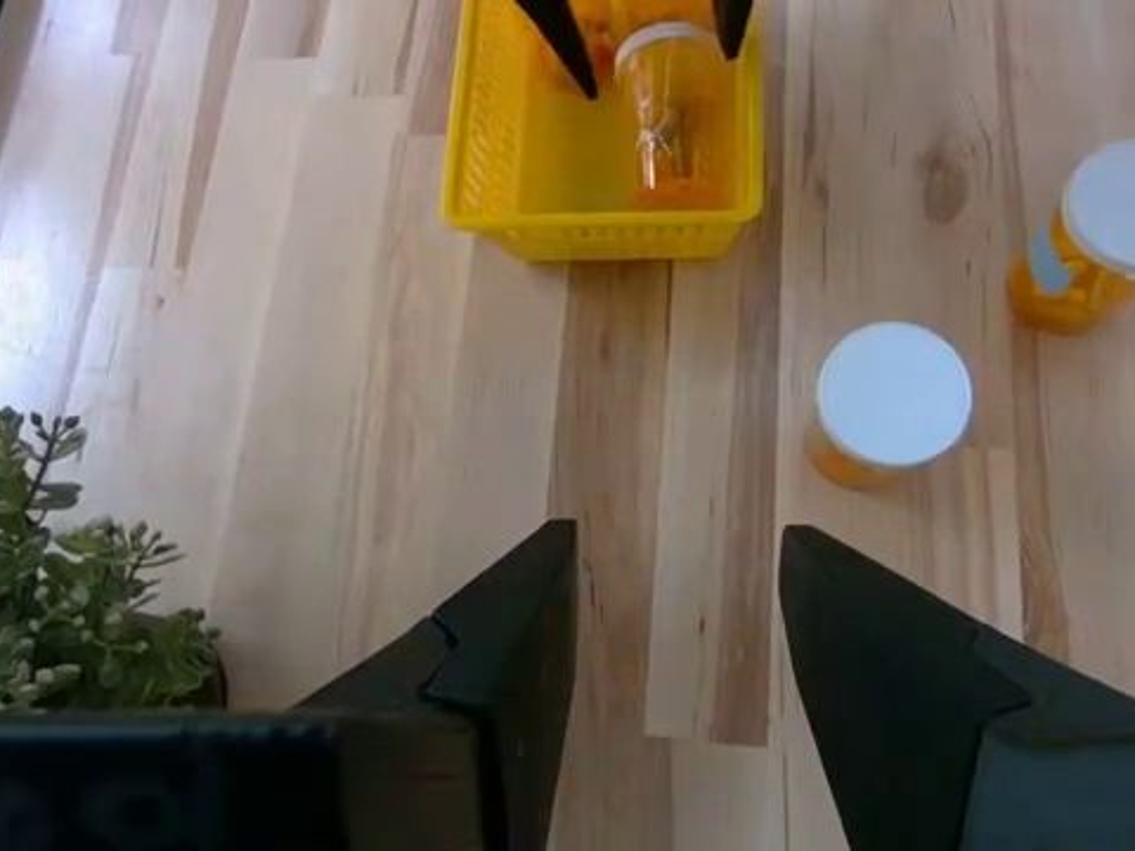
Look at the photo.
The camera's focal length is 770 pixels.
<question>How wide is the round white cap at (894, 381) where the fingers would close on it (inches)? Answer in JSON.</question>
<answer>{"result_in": 1.7}</answer>
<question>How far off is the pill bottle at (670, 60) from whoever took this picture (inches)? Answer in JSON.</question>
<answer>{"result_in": 11.7}</answer>
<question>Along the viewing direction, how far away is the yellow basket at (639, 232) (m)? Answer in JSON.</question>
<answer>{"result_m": 0.280}</answer>
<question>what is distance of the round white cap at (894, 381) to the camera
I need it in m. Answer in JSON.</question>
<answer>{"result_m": 0.232}</answer>
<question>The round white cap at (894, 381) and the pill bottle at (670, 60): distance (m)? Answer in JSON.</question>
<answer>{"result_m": 0.159}</answer>
